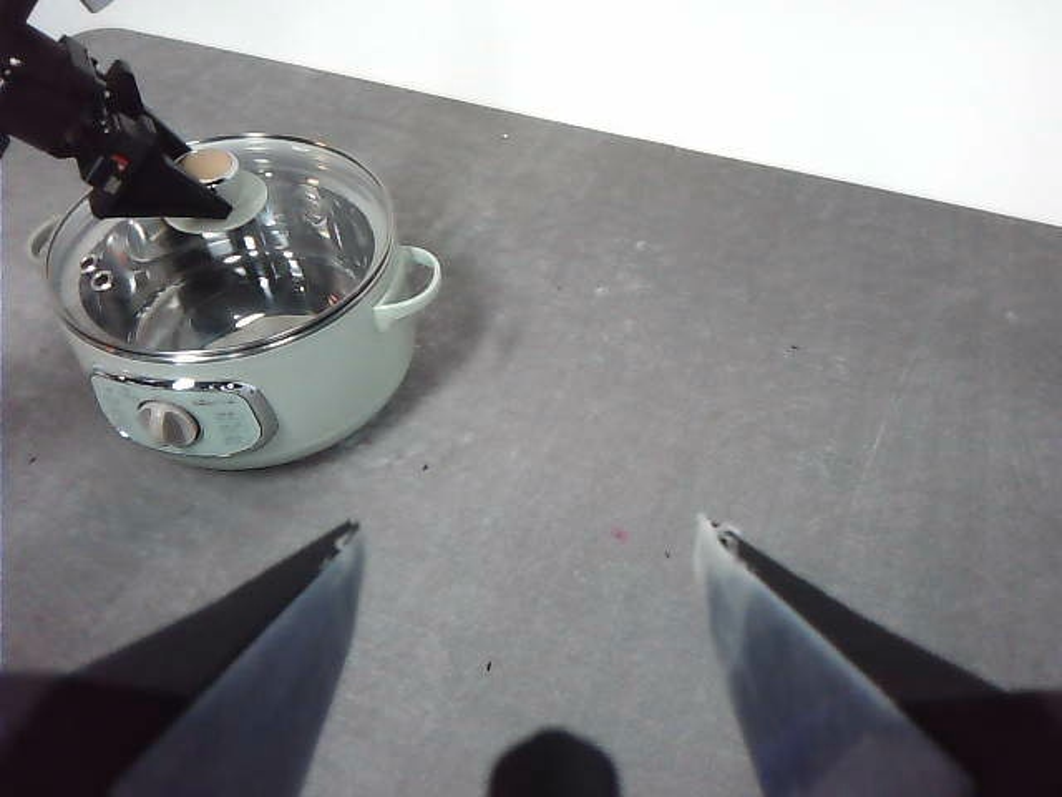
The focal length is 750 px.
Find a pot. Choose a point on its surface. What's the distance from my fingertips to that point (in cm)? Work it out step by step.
Where the fingertips would meet: pixel (543, 540), depth ≈ 13.4 cm
Pot: pixel (334, 400), depth ≈ 52.5 cm
Ahead = object depth - fingertip depth = 52.5 - 13.4 = 39.1 cm
Right of the fingertips ≈ -14.7 cm
Down from the fingertips ≈ -2.3 cm
Total distance = √(ahead² + right² + down²) = √(39.1² + (-14.7)² + (-2.3)²) = 41.8 cm
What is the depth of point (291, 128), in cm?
86.3
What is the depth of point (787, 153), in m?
0.84
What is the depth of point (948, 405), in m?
0.62
